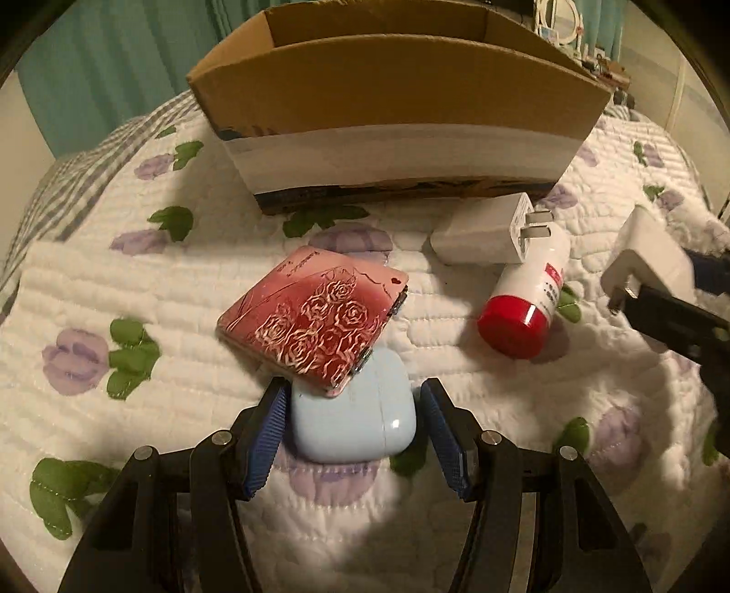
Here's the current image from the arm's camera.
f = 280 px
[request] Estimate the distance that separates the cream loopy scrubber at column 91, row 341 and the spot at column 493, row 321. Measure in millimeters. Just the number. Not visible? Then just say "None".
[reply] None
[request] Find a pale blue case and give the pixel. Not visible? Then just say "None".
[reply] column 348, row 417
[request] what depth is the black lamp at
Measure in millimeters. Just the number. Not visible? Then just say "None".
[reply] None
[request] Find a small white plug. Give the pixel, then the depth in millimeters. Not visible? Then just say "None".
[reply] column 487, row 234, 123 mm
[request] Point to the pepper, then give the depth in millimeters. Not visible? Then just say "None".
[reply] None
